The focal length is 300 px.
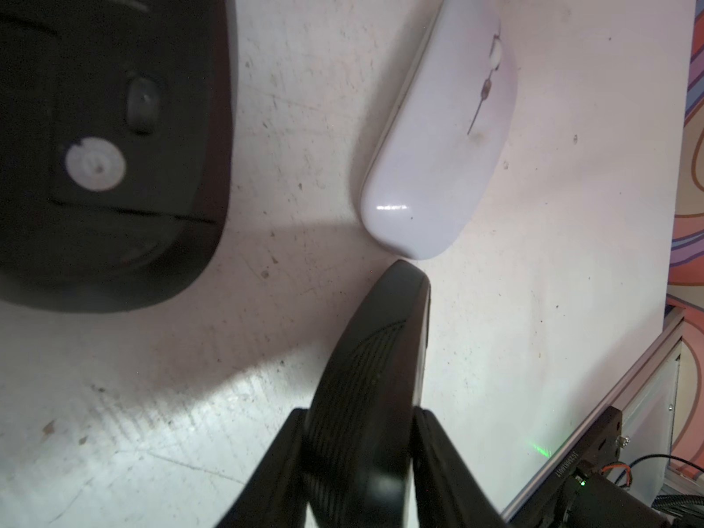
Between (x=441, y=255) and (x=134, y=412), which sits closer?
(x=134, y=412)

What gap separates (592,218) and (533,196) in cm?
8.7

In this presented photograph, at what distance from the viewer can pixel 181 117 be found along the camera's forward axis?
0.07 meters

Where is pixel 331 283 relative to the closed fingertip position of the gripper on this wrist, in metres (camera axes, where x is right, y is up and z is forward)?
(-0.011, 0.042, 0.030)

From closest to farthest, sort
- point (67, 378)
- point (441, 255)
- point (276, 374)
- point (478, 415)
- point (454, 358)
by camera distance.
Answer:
point (67, 378)
point (276, 374)
point (441, 255)
point (454, 358)
point (478, 415)

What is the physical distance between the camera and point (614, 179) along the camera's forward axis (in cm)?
23.6

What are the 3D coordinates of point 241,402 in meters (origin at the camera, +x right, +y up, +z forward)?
(-0.043, -0.051, 0.118)

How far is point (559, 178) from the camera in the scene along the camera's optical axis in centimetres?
19.5

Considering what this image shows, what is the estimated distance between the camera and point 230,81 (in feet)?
0.24

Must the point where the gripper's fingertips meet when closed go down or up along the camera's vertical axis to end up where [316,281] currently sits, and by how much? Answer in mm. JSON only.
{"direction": "up", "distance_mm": 42}

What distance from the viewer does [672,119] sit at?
275 mm

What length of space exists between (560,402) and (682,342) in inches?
13.32

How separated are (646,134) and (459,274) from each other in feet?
0.81

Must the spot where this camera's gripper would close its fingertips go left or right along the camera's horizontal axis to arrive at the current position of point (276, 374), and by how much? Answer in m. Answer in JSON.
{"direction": "left", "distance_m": 0.034}

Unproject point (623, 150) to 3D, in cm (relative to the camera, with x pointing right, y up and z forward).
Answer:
(22.3, 8.8, 23.5)

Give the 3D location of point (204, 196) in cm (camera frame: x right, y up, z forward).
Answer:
(-3.5, 1.5, 7.0)

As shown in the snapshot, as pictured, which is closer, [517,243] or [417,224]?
[417,224]

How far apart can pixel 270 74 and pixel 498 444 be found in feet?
0.84

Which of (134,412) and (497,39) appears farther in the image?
(497,39)

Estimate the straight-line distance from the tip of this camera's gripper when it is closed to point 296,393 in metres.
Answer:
0.04

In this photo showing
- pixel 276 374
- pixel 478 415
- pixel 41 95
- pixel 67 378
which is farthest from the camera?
pixel 478 415

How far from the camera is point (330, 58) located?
0.354ft

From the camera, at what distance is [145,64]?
0.06 m

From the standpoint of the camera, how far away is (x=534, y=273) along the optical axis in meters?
0.20

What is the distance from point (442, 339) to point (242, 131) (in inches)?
5.42

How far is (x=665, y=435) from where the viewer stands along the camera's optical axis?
0.44 meters

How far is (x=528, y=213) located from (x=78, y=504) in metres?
0.24
